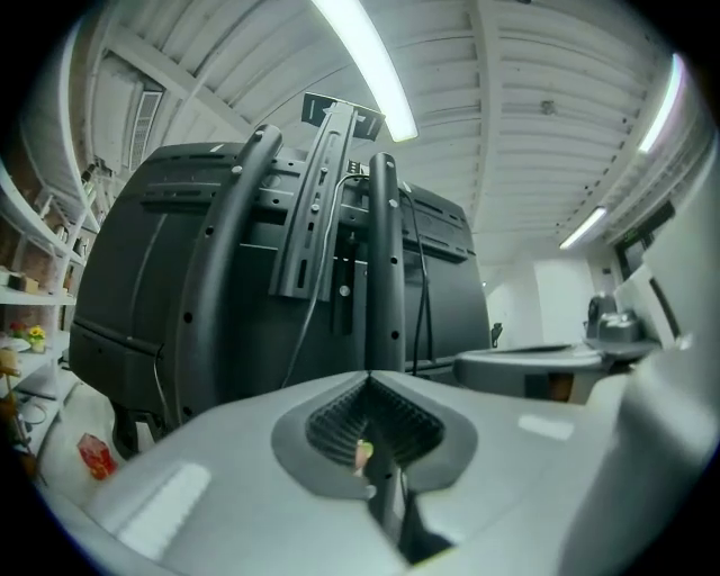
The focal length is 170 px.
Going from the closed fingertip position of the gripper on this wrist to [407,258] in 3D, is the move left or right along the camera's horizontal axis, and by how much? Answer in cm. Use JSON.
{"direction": "right", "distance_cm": 9.7}

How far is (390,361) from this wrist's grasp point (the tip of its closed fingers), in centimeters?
7.7

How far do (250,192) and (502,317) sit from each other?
5.12m

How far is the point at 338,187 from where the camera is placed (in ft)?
0.85

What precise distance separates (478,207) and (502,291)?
286.5 cm

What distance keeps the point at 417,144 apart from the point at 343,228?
1.74 meters

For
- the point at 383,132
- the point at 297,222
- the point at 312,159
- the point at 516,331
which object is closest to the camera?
the point at 297,222

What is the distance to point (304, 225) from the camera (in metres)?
0.23

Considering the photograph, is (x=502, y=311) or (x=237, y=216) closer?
(x=237, y=216)

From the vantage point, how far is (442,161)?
1.44 metres

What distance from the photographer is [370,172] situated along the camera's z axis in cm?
26.0

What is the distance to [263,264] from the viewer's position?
9.57 inches

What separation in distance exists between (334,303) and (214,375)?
0.18m

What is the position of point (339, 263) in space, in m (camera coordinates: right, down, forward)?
(-0.042, -0.041, 0.282)

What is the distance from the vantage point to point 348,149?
0.968 ft

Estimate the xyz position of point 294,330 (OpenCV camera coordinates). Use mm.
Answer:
(-103, 62, 235)

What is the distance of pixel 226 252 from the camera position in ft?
0.51

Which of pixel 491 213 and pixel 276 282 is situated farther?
pixel 491 213

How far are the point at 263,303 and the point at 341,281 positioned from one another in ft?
0.41

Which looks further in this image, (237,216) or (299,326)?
(299,326)

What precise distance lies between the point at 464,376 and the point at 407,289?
265 millimetres

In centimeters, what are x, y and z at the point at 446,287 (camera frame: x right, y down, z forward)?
(21.4, -0.1, 41.8)

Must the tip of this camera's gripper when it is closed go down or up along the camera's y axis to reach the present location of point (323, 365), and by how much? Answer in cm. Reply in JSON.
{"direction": "down", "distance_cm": 6.1}

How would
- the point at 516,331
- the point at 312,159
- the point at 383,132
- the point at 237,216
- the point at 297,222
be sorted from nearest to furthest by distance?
the point at 237,216
the point at 297,222
the point at 312,159
the point at 383,132
the point at 516,331

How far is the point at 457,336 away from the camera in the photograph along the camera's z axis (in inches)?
15.28

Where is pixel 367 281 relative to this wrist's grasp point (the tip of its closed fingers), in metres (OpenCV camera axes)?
(-0.004, -0.061, 0.105)

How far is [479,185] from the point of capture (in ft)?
5.30
